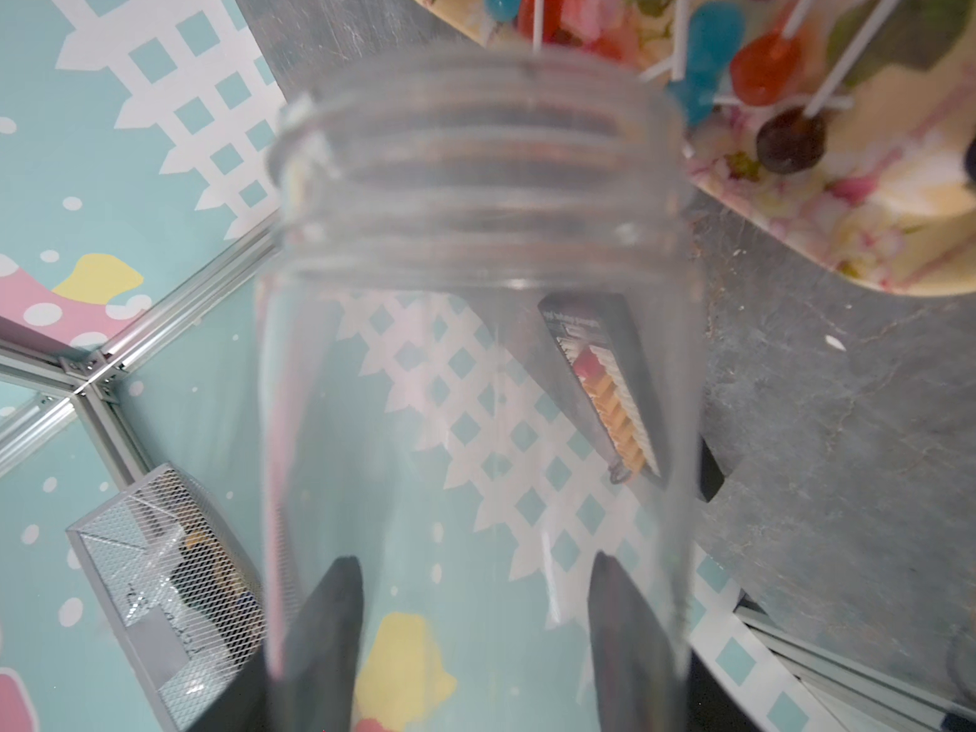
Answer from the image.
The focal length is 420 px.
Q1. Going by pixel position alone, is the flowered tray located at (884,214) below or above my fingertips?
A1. above

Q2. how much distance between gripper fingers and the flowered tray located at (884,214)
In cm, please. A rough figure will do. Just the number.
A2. 13

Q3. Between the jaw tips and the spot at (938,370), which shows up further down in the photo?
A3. the jaw tips

